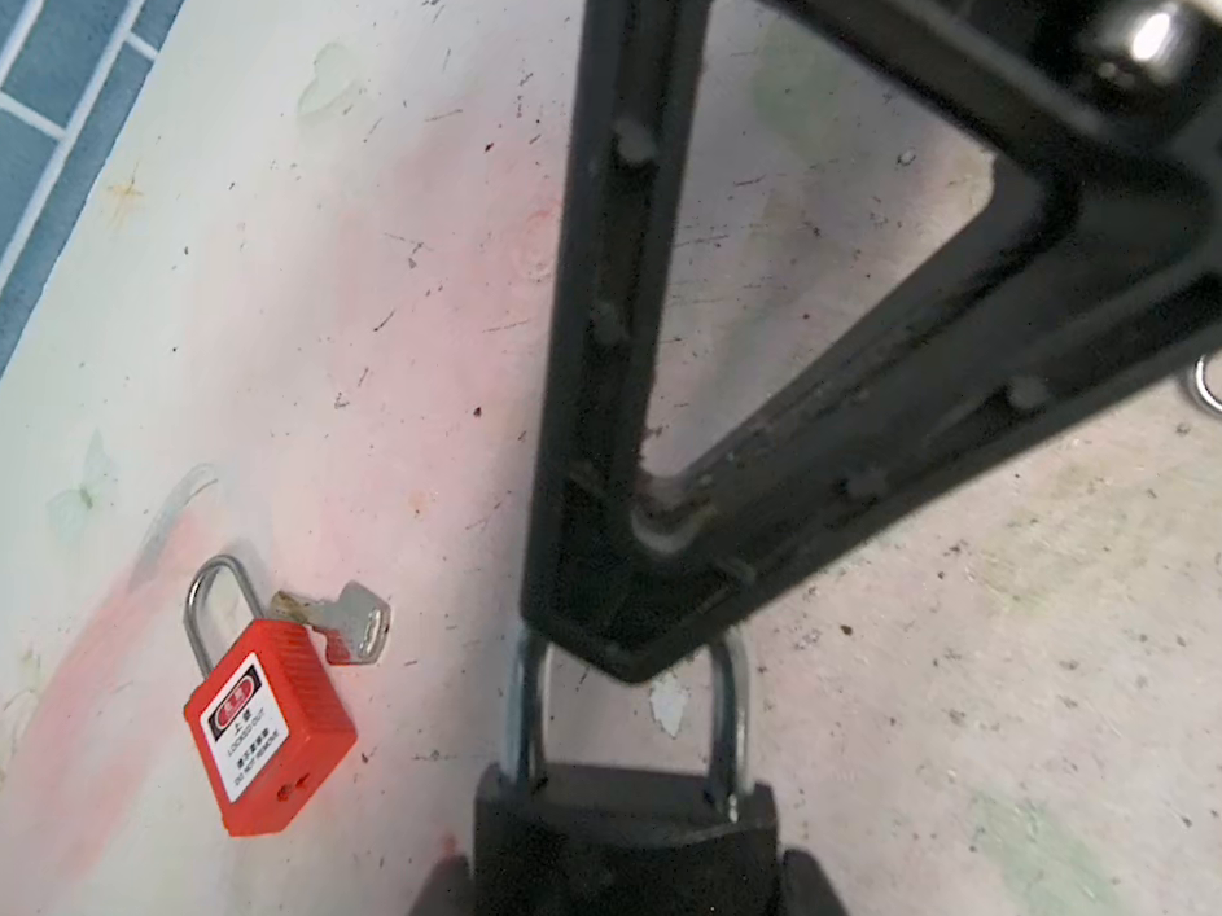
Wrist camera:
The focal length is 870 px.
Estimate the red padlock @ (267, 717)'s real width, not how big it looks in the image. Report lengths in centimeters. Leave out the unit.
Answer: 4.6
Compute the depth of the black padlock @ (621, 862) in camera coordinates. Report lengths in centimeters. Leave out the unit.
Answer: 8.5
